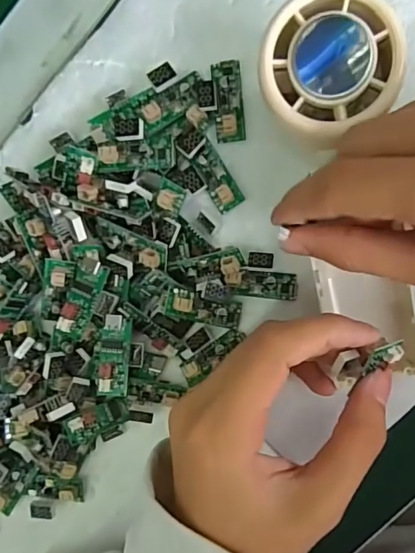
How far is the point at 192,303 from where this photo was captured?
9.09 inches

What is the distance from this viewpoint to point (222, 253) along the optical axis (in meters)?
0.231

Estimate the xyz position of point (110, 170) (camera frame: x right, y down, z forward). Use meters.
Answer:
(-0.046, -0.050, 0.244)

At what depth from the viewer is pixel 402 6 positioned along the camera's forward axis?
0.751 ft

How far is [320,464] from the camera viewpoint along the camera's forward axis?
0.183 m

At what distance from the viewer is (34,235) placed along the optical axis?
0.807 feet

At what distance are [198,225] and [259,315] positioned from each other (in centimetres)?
5.6

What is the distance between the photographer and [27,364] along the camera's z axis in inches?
9.92

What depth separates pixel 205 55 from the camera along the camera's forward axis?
25.1 cm

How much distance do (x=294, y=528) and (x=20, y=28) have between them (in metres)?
0.286

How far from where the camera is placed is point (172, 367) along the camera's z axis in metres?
0.255

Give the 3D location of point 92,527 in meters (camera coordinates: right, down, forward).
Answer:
(-0.063, 0.142, 0.262)

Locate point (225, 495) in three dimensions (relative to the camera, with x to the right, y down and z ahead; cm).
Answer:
(0.8, 8.5, 17.6)

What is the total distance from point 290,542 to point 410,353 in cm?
10.6

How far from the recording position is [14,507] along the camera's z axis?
0.873 ft

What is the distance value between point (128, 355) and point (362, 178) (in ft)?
0.469
